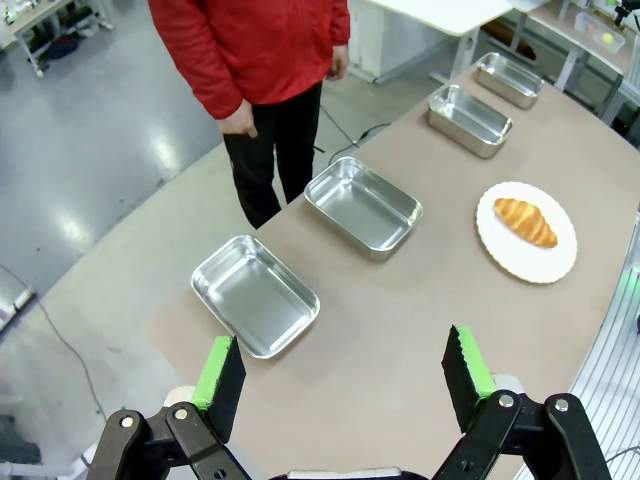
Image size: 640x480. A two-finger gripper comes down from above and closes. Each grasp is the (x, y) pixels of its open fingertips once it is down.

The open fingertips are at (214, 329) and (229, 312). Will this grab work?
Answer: Yes

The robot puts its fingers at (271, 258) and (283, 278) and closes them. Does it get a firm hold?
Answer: No

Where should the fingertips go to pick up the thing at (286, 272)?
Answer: [[216, 329], [233, 315]]

